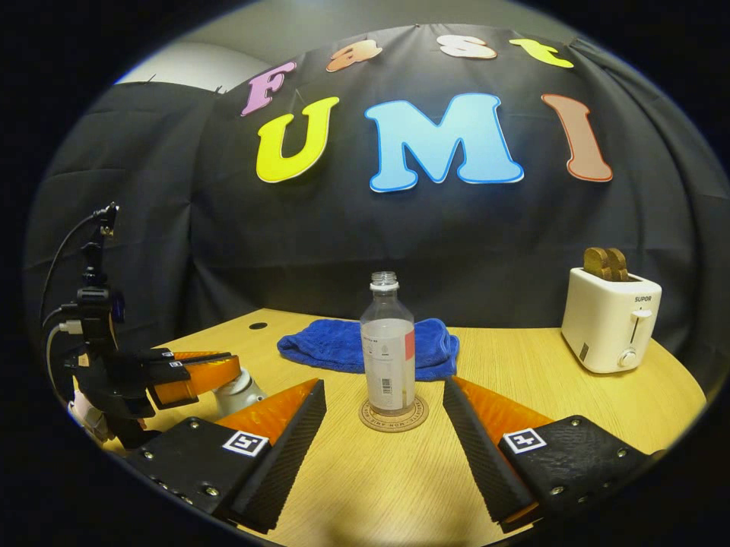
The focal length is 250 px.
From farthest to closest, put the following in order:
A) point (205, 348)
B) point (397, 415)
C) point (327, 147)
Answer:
point (327, 147) > point (205, 348) > point (397, 415)

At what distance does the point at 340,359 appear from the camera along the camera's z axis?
1.366ft

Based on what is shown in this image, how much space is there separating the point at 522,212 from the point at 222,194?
3.564ft

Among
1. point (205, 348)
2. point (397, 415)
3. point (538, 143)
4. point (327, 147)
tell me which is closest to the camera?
point (397, 415)

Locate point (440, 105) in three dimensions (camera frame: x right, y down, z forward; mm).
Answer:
(185, -504, 469)

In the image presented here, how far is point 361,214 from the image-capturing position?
0.619 m

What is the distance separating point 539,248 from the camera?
1.444 ft

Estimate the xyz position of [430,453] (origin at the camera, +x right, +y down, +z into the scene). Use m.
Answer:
(0.066, 0.223, 0.189)

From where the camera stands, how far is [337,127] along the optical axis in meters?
0.603

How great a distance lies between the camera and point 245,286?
881mm

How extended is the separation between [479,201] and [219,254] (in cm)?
101.2

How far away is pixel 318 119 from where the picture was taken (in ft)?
2.022

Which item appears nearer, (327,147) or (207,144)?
(327,147)

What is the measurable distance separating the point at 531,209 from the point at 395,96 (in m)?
0.508

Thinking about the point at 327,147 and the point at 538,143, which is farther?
the point at 327,147

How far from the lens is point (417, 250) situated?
573 millimetres

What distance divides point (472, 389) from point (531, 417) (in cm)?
4.5

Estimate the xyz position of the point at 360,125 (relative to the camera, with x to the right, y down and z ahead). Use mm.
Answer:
(-23, -476, 573)

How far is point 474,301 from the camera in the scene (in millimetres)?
532

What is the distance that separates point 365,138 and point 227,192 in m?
0.642

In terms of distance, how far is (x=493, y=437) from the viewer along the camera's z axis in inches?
2.65

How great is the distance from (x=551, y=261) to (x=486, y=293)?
182 mm

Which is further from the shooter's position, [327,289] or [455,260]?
[327,289]
